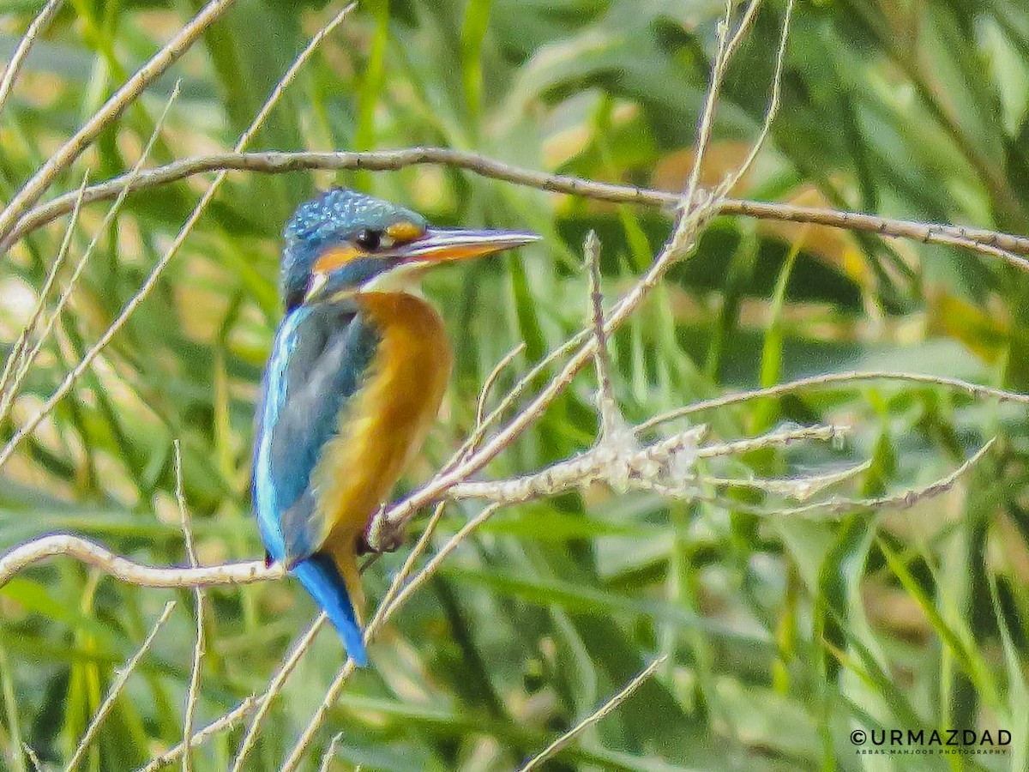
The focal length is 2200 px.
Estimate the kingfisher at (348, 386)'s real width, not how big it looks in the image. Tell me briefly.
Somewhere near 53 millimeters.
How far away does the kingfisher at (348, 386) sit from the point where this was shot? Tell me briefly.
Its depth is about 659 millimeters.
